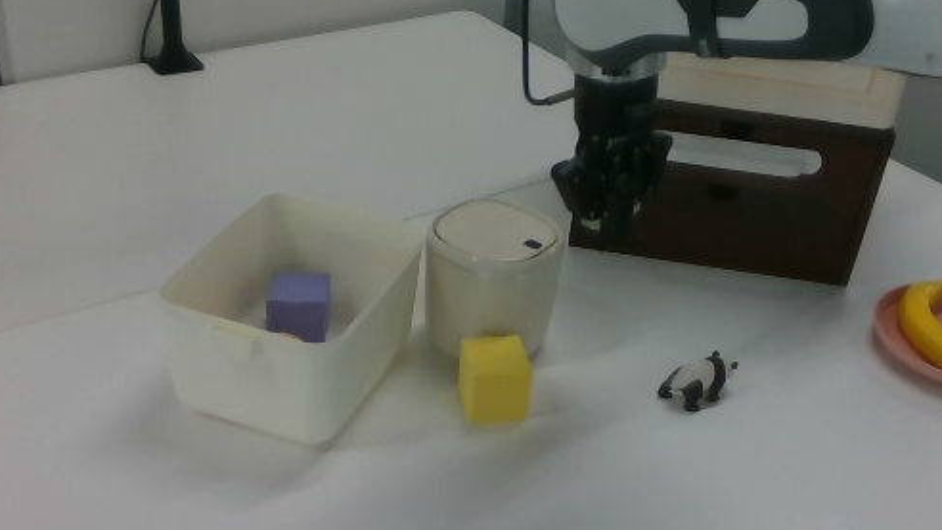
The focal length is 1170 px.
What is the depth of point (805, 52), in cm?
74.1
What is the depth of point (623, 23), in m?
0.821
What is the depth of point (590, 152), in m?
1.032
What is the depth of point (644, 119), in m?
1.017
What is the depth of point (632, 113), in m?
1.008
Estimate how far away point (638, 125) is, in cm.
101.7
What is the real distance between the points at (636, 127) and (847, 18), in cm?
31.8
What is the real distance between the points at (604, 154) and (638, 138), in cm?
4.3
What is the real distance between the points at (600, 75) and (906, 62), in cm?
31.0
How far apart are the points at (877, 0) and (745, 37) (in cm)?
8.8
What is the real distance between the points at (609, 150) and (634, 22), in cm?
23.8
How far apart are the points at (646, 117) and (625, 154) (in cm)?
5.2
